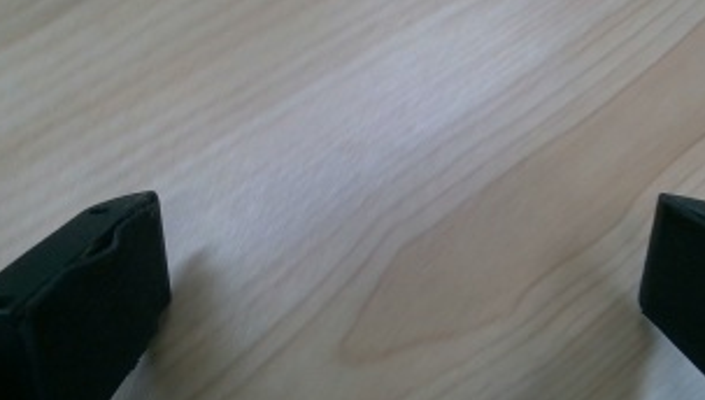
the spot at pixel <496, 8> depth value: 12.9 centimetres
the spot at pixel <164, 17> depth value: 12.6 centimetres
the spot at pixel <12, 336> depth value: 5.4 centimetres
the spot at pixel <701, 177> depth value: 11.1 centimetres
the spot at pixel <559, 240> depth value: 10.5 centimetres
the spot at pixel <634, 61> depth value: 12.3 centimetres
